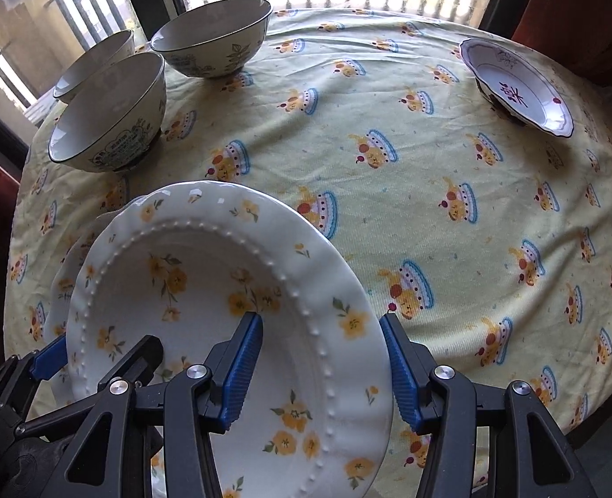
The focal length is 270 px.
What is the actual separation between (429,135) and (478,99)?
10.9 centimetres

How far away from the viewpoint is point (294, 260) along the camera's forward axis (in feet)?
0.36

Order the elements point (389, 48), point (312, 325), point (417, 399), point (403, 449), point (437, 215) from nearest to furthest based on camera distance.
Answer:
point (417, 399), point (312, 325), point (403, 449), point (437, 215), point (389, 48)

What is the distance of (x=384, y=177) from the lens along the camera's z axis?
195mm

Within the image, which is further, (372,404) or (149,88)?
(149,88)

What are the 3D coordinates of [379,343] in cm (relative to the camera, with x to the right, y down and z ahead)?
(2.7, 3.5, 9.4)

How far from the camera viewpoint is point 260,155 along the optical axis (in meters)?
0.20

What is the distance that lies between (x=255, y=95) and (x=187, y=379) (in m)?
0.24

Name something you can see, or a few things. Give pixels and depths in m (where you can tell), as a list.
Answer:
- beaded ring (215, 283)
- round table (410, 168): 0.197 m

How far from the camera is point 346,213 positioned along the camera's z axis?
0.614 feet

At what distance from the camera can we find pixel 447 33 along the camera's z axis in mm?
274

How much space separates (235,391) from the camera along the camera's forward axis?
3.05 inches

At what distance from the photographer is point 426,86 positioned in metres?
0.23

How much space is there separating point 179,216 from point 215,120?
138 millimetres

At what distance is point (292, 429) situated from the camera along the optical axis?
0.11 metres

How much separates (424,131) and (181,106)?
237 millimetres

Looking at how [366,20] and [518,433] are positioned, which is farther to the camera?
[366,20]

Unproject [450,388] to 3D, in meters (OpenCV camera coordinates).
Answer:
(0.042, 0.041, 0.065)
